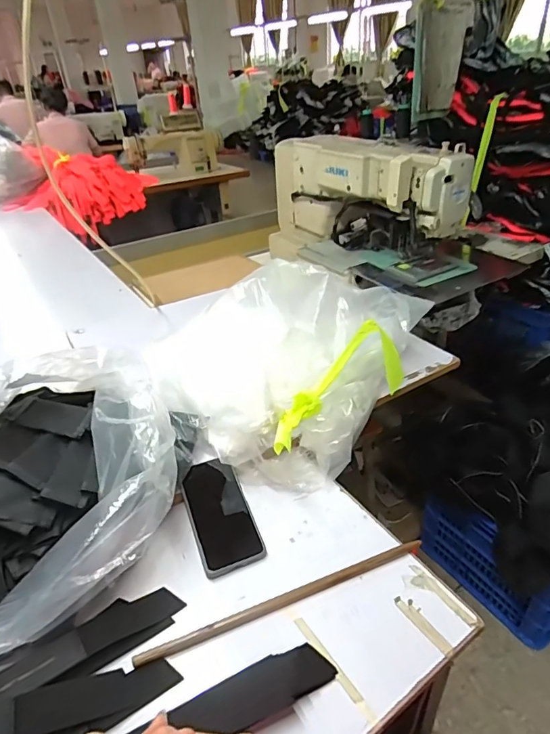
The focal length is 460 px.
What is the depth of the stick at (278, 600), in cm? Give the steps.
Endpoints: (132, 663), (420, 545)
Physical size ≈ 36.4 cm
Size in the image = sqrt((420 - 132)^2 + (663 - 545)^2) = 311 px
Distance = focal length * physical size / size in the image = 460 * 36.4 / 311 = 53.8 cm
